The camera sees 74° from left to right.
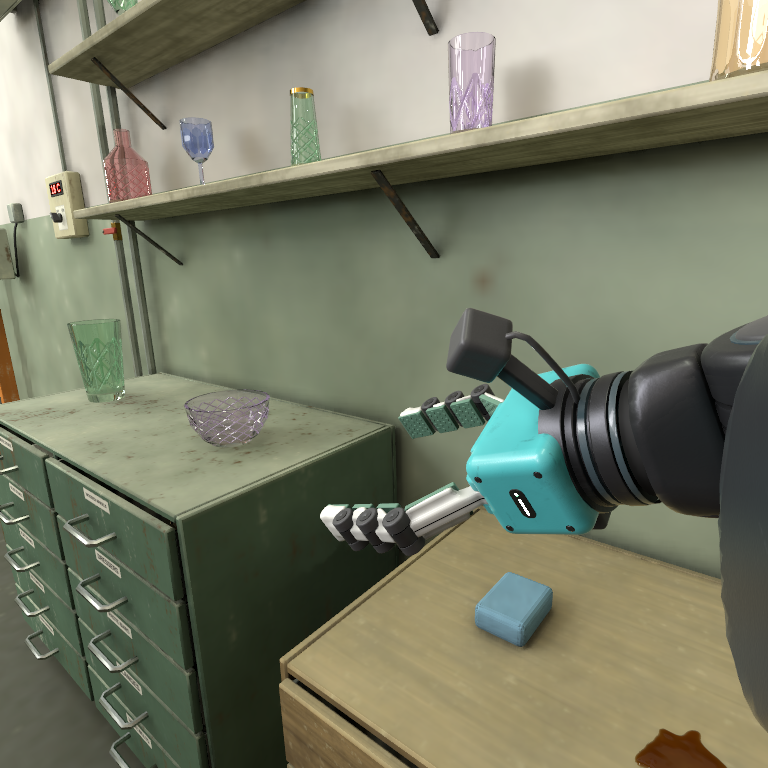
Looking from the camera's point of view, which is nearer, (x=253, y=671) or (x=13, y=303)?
(x=253, y=671)

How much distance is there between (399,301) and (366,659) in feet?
2.135

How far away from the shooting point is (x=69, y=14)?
1.628 meters

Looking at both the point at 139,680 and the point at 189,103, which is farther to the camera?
the point at 189,103

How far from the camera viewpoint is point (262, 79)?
1149 millimetres

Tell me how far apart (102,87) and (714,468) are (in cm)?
196.6

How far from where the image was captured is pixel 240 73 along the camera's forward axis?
1.190 m

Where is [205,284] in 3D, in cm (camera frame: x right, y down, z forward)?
(-50.9, -28.4, 145.8)

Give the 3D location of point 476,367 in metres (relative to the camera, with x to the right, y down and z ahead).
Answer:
(0.042, -0.008, 0.233)

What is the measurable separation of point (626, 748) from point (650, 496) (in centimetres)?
42.2

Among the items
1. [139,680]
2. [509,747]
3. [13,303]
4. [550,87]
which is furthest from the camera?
[13,303]

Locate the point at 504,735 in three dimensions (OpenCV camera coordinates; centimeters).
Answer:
(12.3, 35.9, 52.1)

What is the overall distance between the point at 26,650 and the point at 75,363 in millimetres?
1156

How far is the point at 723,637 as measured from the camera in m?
0.641

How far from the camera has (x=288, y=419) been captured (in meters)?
1.161

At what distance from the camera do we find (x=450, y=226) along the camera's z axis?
0.925 metres

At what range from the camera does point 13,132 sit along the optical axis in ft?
6.941

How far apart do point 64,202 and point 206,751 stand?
180.9 cm

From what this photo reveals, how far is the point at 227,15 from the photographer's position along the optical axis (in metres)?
1.076

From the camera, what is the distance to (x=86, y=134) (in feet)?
5.651

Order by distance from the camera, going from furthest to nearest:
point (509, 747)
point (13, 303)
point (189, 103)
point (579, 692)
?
point (13, 303), point (189, 103), point (579, 692), point (509, 747)

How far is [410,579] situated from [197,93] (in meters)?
1.275

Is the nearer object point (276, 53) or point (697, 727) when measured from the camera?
point (697, 727)
